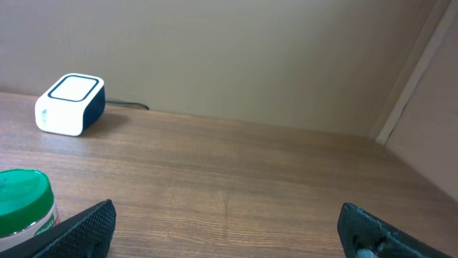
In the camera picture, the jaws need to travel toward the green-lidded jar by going down.
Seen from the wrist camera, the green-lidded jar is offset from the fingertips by 7 inches to the left.
